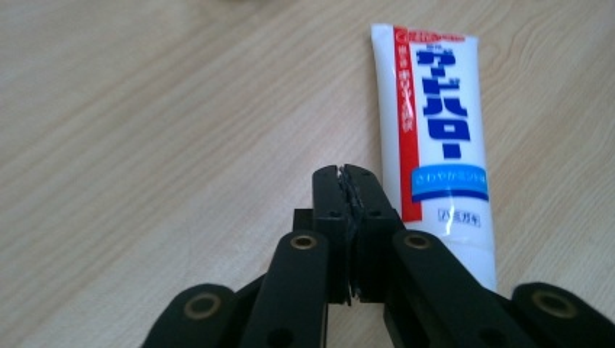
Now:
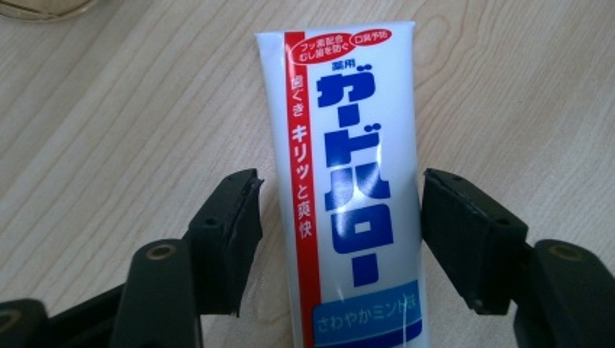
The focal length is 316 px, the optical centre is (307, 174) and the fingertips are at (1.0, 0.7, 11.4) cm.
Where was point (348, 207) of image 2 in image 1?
[440, 117]
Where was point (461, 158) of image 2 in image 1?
[507, 132]
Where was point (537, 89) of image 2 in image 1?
[563, 99]
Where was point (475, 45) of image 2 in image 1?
[518, 64]
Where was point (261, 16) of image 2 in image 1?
[372, 20]
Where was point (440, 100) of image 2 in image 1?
[491, 94]
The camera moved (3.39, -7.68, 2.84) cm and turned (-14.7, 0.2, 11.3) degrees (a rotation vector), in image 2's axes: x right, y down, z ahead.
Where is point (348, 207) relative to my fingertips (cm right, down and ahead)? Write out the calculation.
Same point in image 1: (440, 117)
Lens distortion: small
Corrected for the turn = (440, 117) rotated by (14.7, -0.2, -11.3) degrees = (428, -1)
Disparity in y = -1 − 207 = -208 px
Pixels from centre = -1 − 174 = -175 px
Depth = (focal length × move down − pixels from centre × move ahead) / disparity = (316 × (-7.68) − (-175) × 2.84) / (-208) = (-2426.88 − (-497)) / (-208) = -1929.88 / (-208) = 9.3 cm
Right of the camera = (x − centre x) × depth / focal length = (348 − 307) × 9.3 / 316 = 1.2 cm
Down from the camera = (y − centre y) × depth / focal length = (207 − 174) × 9.3 / 316 = 1.0 cm
Offset = (right, down, depth) − fingertips = (1.2, 1.0, 9.3) − (1.0, 0.7, 11.4) = (0.2, 0.3, -2.1) cm
If I closed now, would that point be between the fingertips? yes
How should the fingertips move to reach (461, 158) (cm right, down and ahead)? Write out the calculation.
Same point in image 1: (507, 132)
Lens distortion: small
Corrected for the turn = (507, 132) rotated by (14.7, -0.2, -11.3) degrees = (502, 2)
Disparity in y = 2 − 158 = -156 px
Pixels from centre = 2 − 174 = -172 px
Depth = (focal length × move down − pixels from centre × move ahead) / disparity = (316 × (-7.68) − (-172) × 2.84) / (-156) = (-2426.88 − (-488.48)) / (-156) = -1938.4 / (-156) = 12.4 cm
Right of the camera = (x − centre x) × depth / focal length = (461 − 307) × 12.4 / 316 = 6.0 cm
Down from the camera = (y − centre y) × depth / focal length = (158 − 174) × 12.4 / 316 = -0.6 cm
Offset = (right, down, depth) − fingertips = (6.0, -0.6, 12.4) − (1.0, 0.7, 11.4) = (5.0, -1.3, 1.0) cm
If I closed now, would that point be between the fingertips? no
